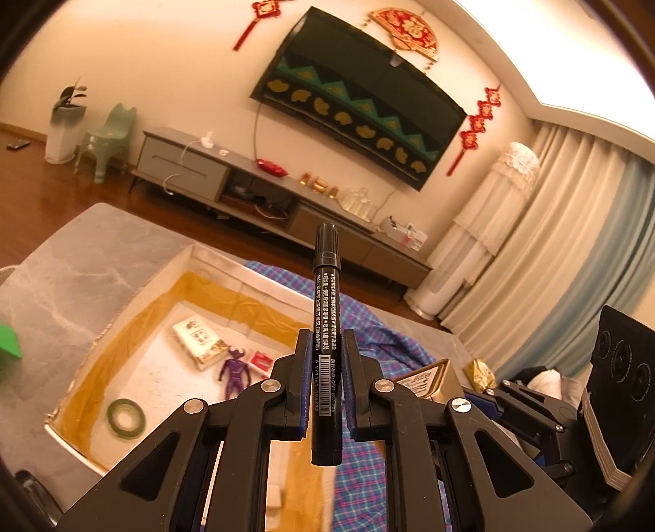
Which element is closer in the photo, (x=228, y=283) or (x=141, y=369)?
(x=141, y=369)

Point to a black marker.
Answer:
[326,311]

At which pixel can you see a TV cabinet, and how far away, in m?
(246, 192), 1.581 m

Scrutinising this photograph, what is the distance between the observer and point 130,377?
225 millimetres

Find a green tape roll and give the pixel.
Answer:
(126, 418)

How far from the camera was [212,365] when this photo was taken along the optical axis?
12.42 inches

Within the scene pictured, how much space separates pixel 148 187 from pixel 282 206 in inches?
40.92

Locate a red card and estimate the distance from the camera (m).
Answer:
(261,362), 0.353 m

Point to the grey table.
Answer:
(74,262)

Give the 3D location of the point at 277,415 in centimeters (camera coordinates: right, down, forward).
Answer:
(-1.5, 4.5, 7.0)

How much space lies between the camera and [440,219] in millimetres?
2114

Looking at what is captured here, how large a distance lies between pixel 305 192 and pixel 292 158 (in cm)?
30.3

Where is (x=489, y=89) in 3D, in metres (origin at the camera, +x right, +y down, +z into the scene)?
(1.483, -1.629, 1.437)

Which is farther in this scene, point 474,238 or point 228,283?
point 474,238

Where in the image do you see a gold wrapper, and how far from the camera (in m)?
[481, 373], 0.642 m

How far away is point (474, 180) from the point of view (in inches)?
75.98

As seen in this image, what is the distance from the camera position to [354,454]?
30.4 centimetres

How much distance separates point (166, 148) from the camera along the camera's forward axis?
3.782ft

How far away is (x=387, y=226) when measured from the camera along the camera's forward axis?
6.475 ft

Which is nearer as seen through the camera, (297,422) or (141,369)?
(297,422)

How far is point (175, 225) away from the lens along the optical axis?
1316 millimetres

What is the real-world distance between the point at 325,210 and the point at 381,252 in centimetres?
50.4

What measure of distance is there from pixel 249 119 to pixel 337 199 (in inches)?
34.85
